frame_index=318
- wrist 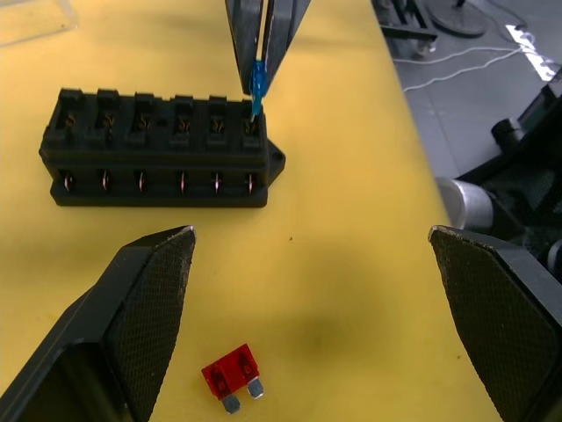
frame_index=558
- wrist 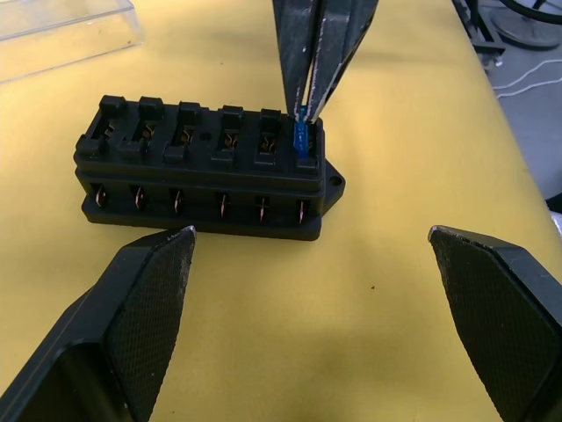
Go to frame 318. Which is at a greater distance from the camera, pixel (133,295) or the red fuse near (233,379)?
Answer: The red fuse near (233,379).
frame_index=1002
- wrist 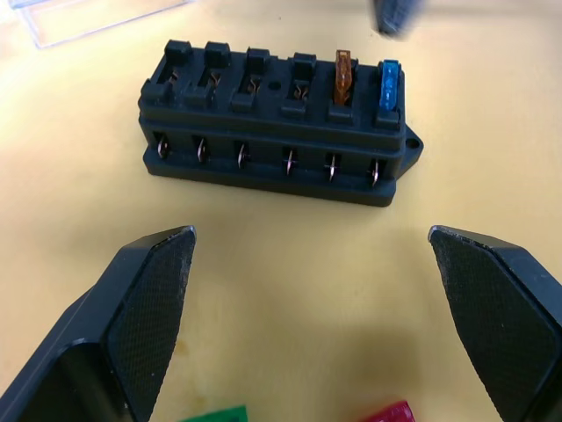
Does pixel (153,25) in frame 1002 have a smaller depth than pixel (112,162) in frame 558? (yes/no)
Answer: No.
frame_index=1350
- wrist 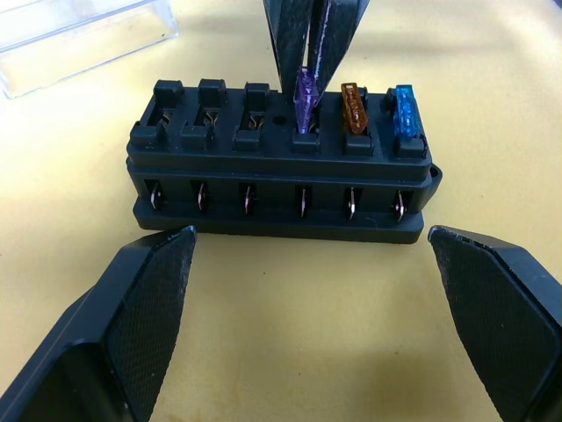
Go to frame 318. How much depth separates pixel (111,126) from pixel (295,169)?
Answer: Around 35 millimeters.
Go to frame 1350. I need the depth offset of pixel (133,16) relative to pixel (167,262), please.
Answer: Around 131 millimeters.
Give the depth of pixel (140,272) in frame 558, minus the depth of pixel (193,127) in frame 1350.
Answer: -34 millimeters.
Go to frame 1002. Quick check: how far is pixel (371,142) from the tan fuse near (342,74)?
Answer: Around 24 millimeters.
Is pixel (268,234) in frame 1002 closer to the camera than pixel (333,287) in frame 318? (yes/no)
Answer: Yes.
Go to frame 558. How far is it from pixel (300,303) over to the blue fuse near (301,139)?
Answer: Around 58 millimeters.
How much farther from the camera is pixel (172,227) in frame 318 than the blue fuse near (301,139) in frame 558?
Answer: 38 millimeters.
